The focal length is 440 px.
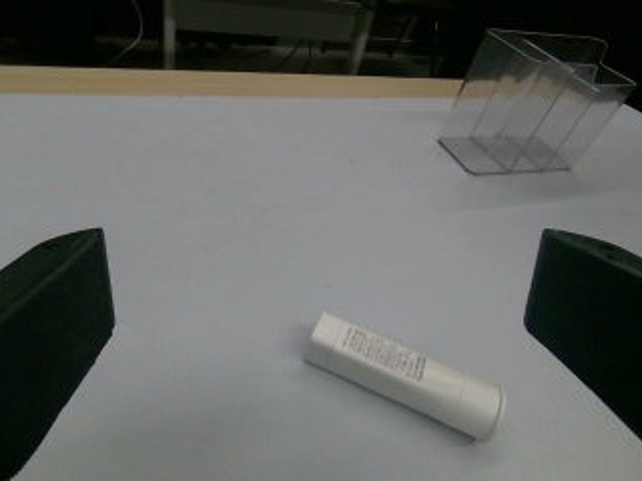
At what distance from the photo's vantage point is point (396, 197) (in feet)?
1.12

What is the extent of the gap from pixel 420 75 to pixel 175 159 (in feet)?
7.39

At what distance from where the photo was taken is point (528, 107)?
362 millimetres

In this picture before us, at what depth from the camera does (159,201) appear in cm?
27.9

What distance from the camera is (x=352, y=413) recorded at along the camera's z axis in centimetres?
20.5

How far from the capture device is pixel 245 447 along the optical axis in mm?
182

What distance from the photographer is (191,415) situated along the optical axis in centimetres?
18.6

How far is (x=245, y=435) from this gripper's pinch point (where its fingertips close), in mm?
111

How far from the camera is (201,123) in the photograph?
0.36 metres

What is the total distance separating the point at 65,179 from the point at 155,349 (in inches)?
5.78

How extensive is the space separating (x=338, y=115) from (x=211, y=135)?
0.13 metres

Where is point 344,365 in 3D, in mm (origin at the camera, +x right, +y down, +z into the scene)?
(11, 60, 208)

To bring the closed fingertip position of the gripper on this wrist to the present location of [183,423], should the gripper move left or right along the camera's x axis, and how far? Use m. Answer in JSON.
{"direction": "left", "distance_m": 0.061}

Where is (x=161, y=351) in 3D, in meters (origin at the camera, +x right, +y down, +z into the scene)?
(-0.077, 0.054, 0.204)

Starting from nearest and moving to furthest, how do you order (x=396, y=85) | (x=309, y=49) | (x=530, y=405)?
(x=530, y=405), (x=396, y=85), (x=309, y=49)

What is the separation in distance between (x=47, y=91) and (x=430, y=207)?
1.153 feet

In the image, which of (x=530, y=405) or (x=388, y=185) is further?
(x=388, y=185)

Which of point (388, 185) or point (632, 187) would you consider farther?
point (632, 187)

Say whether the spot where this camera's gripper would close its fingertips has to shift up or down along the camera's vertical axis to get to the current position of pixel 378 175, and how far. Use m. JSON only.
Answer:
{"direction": "up", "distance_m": 0.060}

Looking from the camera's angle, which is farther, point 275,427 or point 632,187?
point 632,187

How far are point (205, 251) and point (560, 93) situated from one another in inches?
11.87

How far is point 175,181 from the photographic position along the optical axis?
0.30m

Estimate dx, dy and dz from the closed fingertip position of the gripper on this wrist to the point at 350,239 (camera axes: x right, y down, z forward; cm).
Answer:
(1.7, -0.8, 17.9)

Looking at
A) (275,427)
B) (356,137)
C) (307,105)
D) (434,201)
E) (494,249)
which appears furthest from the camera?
(307,105)

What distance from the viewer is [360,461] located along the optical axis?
0.19 meters

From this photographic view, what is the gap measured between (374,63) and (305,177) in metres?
2.18

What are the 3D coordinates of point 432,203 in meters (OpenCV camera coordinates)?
(0.086, -0.029, 0.345)
